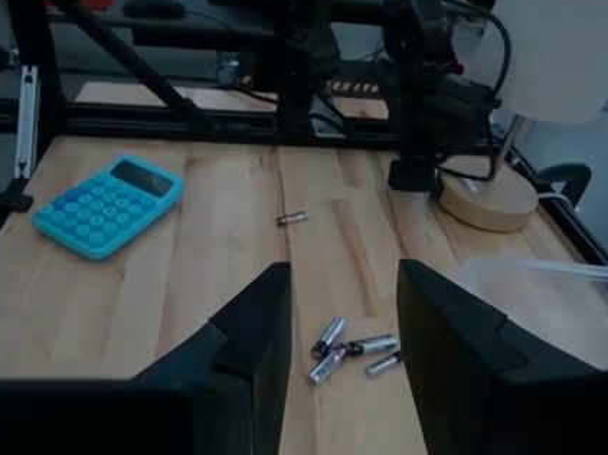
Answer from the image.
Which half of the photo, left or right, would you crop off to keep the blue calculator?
Right.
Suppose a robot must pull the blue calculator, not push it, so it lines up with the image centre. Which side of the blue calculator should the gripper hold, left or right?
Right.
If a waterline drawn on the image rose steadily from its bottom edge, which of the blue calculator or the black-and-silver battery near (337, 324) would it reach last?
The blue calculator.
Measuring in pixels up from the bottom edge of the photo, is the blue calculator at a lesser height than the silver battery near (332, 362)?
No.
